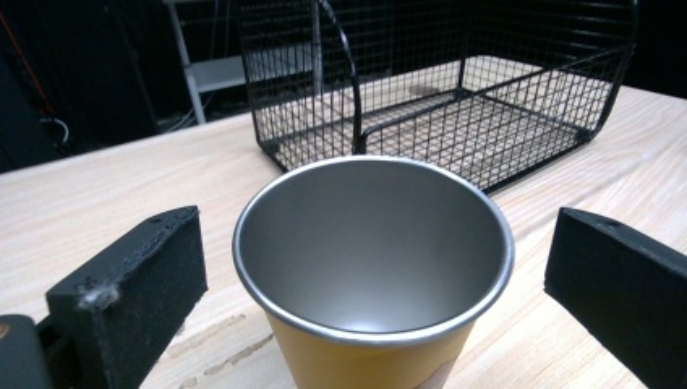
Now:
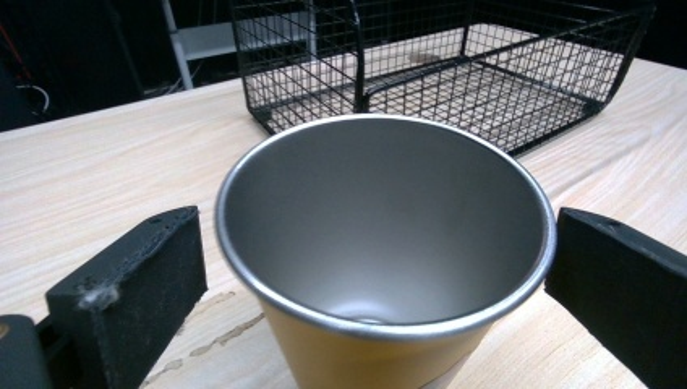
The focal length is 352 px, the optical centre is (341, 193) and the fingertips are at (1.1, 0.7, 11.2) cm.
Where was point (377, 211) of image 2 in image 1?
[372, 241]
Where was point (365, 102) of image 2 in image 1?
[363, 141]
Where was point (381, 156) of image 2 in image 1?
[374, 193]
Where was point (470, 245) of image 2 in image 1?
[452, 270]
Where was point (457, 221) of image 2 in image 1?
[439, 248]
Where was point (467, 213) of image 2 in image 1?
[449, 242]
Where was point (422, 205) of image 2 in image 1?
[411, 235]
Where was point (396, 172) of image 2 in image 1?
[387, 207]
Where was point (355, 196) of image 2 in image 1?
[353, 228]
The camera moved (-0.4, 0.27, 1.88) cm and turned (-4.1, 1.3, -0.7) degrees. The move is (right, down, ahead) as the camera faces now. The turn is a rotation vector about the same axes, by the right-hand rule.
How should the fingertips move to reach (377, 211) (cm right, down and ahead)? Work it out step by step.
In image 1: (372, 241)
Lens distortion: small, but the parallax is too slight for a reliable depth
Depth by eye ≈ 14.1 cm
Right of the camera = (x − centre x) × depth ÷ focal length = (377 − 341) × 14.1 ÷ 352 = 1.4 cm
Down from the camera = (y − centre y) × depth ÷ focal length = (211 − 193) × 14.1 ÷ 352 = 0.7 cm
From the fingertips = (right, down, depth) − fingertips = (1.4, 0.7, 14.1) − (1.1, 0.7, 11.2) = (0.3, 0.0, 2.9) cm
Would the fingertips close on that exact spot? no
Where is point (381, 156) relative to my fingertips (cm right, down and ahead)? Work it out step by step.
In image 1: (374, 193)
Lens distortion: small
With the camera's turn undone = (374, 193) rotated by (4.1, -1.3, 0.7) degrees = (366, 168)
Shift in x = 366 − 381 = -15 px
Pixels from centre = 366 − 341 = 25 px
Depth = (focal length × move right − pixels from centre × move ahead) ÷ shift = (352 × (-0.4) − 25 × 1.88) ÷ (-15) = (-140.8 − 47) ÷ (-15) = -187.8 ÷ (-15) = 12.5 cm
Right of the camera = (x − centre x) × depth ÷ focal length = (381 − 341) × 12.5 ÷ 352 = 1.4 cm
Down from the camera = (y − centre y) × depth ÷ focal length = (156 − 193) × 12.5 ÷ 352 = -1.3 cm
From the fingertips = (right, down, depth) − fingertips = (1.4, -1.3, 12.5) − (1.1, 0.7, 11.2) = (0.3, -2.0, 1.3) cm
Would the fingertips close on that exact spot? no
